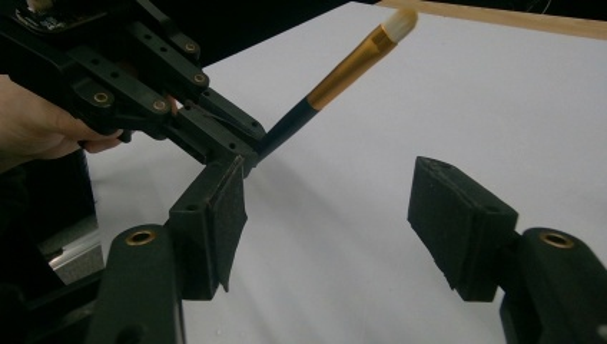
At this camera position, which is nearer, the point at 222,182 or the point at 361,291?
the point at 222,182

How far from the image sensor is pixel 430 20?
439mm

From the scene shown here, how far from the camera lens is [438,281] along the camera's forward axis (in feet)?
0.566

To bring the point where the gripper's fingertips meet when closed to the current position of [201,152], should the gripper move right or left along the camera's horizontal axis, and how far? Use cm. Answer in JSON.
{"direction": "left", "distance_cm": 5.5}

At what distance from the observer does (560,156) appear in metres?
0.218

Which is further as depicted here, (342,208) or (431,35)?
(431,35)

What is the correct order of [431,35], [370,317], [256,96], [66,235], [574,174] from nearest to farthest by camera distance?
[370,317]
[574,174]
[256,96]
[431,35]
[66,235]

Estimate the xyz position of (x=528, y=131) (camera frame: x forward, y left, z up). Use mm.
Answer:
(243, -178, 32)

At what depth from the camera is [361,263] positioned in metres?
0.191

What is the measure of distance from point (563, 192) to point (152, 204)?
30.6cm

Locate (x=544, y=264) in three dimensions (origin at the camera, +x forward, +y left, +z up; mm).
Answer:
(60, -47, -18)

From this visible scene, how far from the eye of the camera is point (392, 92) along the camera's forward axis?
32.3cm

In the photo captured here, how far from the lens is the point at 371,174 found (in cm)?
24.4

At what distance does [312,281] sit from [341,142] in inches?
5.26

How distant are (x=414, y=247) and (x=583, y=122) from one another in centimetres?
17.6

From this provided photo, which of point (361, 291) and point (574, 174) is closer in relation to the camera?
point (361, 291)

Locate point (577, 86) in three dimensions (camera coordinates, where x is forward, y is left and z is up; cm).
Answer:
(27.0, -24.0, 7.4)

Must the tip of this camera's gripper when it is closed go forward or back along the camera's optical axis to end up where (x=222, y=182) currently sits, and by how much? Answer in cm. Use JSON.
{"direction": "back", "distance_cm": 3.2}

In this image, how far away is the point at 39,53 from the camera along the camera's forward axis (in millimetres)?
122

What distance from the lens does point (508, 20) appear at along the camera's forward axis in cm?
43.1

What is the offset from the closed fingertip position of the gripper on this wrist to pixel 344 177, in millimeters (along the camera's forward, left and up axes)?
(136, -24, 2)

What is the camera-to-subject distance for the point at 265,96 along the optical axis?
1.220 feet

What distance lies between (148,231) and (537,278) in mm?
79

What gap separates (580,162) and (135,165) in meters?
0.377

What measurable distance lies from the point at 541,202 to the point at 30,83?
0.281 metres

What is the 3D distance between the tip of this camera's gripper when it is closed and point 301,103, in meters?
0.033

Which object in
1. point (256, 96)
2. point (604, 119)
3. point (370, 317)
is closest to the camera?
point (370, 317)
